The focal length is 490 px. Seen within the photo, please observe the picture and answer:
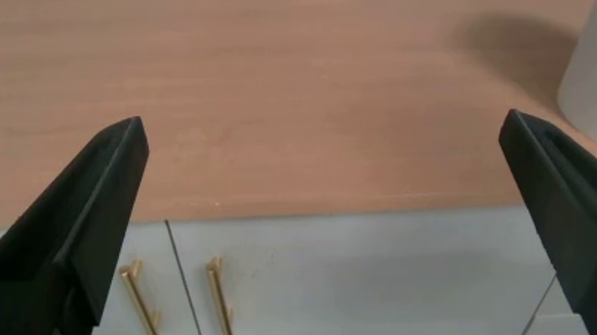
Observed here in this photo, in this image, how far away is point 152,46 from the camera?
61.0cm

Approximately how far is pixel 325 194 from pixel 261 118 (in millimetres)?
126

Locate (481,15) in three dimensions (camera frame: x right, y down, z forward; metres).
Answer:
(0.267, -0.223, 0.697)

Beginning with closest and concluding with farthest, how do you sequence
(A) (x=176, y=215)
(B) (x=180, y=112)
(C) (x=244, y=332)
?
(A) (x=176, y=215) < (B) (x=180, y=112) < (C) (x=244, y=332)

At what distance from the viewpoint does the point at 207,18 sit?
67.7cm

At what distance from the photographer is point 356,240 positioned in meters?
0.461

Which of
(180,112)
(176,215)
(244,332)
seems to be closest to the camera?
(176,215)

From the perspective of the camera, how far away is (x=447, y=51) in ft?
2.000

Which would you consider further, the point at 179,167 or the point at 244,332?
the point at 244,332

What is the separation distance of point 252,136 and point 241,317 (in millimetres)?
232

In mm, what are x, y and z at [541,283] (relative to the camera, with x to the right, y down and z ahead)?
(275, 131, 550)

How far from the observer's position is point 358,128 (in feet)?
1.595

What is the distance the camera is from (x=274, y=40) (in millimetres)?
624

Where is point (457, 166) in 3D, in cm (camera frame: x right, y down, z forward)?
(14.7, -0.2, 44.6)

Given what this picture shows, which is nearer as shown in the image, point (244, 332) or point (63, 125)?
point (63, 125)

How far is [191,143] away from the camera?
0.463 meters

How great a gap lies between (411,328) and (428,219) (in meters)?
0.231

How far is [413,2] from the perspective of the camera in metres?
0.726

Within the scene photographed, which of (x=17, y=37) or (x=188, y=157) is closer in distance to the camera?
(x=188, y=157)

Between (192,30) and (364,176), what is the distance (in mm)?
351

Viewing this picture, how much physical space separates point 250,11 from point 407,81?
0.274 m

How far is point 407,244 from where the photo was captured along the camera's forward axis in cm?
47.3

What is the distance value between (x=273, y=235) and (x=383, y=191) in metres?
0.110
